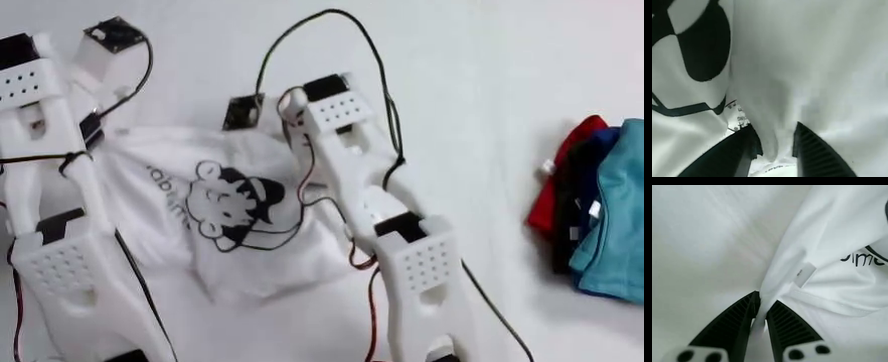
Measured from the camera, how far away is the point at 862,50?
141mm

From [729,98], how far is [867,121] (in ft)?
0.308

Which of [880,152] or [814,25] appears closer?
[814,25]

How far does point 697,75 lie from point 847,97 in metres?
0.096

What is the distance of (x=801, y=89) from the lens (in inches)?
5.89

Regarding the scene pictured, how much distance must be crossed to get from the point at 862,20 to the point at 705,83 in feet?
0.328

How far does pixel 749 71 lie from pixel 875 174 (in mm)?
119

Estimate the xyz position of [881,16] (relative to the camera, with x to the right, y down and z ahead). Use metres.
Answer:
(0.063, -0.040, 0.134)

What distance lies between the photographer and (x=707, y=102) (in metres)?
0.152

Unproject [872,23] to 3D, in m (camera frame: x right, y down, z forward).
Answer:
(0.058, -0.037, 0.136)

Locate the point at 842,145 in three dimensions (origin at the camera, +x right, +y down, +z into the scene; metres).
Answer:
(0.050, 0.040, 0.164)

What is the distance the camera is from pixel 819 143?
0.133 metres

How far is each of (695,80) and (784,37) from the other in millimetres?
61

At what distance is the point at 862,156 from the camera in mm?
167

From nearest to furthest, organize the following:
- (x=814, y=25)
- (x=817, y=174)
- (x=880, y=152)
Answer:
(x=817, y=174) < (x=814, y=25) < (x=880, y=152)

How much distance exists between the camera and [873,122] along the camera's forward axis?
15.9cm

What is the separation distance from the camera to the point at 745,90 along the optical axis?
0.496 ft

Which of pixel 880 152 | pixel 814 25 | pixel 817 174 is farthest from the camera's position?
pixel 880 152

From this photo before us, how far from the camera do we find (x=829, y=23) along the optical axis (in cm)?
13.5

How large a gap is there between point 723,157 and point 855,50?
0.097 metres

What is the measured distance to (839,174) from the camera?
0.108 meters

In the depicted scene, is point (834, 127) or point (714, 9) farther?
point (834, 127)

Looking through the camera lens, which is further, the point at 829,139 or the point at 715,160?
the point at 829,139
